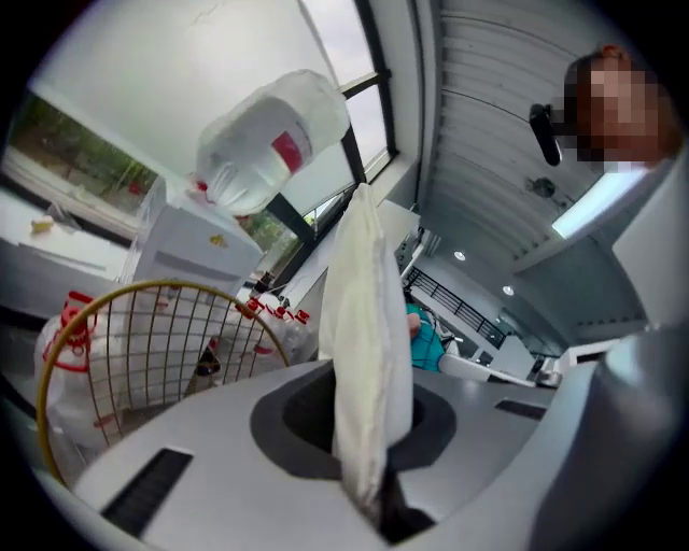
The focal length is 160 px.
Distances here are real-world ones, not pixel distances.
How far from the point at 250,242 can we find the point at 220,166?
0.204 metres

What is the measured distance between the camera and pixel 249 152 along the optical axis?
282mm

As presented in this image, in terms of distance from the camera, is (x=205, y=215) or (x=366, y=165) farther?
(x=366, y=165)

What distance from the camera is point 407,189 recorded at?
71.33 inches

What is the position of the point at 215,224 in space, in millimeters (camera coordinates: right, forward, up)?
(-272, 286, 113)

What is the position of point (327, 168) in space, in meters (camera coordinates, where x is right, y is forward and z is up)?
(-0.138, 1.239, 0.935)

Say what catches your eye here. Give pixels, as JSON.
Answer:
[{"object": "chair", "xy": [150, 345]}, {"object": "cushion", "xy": [366, 322]}]

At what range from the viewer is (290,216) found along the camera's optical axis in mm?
1162

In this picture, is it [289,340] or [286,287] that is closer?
[289,340]

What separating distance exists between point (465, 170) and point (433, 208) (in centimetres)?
93.8

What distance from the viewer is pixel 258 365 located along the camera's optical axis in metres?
0.992

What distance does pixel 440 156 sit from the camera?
1.498 metres

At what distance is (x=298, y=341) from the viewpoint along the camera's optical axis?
4.041 ft

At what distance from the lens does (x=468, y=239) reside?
2.108 meters

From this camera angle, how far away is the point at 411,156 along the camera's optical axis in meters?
1.509

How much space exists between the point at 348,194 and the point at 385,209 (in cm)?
41.5

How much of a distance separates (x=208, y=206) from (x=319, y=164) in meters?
1.144

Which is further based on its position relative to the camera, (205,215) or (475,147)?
(475,147)
